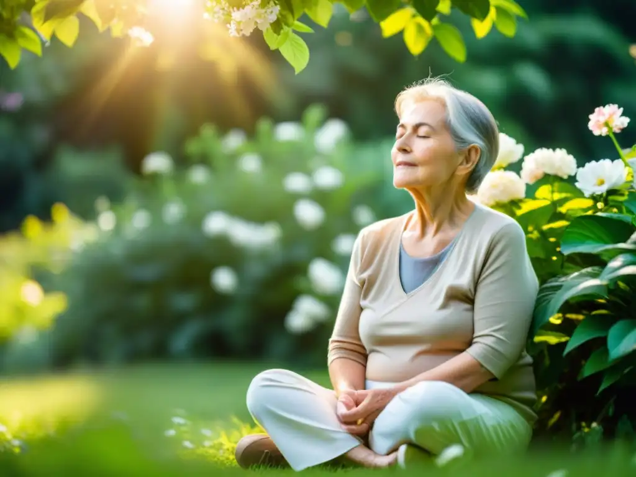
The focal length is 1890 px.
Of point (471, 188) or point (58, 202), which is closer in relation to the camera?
point (471, 188)

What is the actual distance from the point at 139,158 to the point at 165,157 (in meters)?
9.09

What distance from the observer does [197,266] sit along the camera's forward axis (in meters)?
12.1

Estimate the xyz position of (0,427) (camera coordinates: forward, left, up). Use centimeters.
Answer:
(652, 109, -65)

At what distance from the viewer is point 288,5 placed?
215 inches

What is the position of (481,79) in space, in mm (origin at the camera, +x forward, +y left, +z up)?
(20406, -1758, 1711)

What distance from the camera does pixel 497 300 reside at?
5.35 metres

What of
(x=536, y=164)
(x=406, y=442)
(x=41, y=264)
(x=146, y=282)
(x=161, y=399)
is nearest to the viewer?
(x=406, y=442)

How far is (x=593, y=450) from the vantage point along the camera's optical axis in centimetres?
534

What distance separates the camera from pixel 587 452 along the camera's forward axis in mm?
5309

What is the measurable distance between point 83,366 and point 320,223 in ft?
6.01

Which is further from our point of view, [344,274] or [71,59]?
[71,59]

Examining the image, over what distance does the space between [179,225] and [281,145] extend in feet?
4.52

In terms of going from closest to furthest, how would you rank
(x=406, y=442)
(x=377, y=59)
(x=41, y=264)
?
(x=406, y=442) → (x=41, y=264) → (x=377, y=59)

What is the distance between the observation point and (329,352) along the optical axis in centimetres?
601

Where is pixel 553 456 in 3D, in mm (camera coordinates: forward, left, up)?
(5355, -665, -616)

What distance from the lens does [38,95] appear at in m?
22.2

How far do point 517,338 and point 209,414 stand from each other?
151 inches

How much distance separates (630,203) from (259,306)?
6223 mm

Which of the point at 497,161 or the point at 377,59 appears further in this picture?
the point at 377,59

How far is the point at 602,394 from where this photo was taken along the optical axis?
615cm

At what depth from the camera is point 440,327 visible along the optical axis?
17.8ft

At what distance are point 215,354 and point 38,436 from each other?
4.79 meters
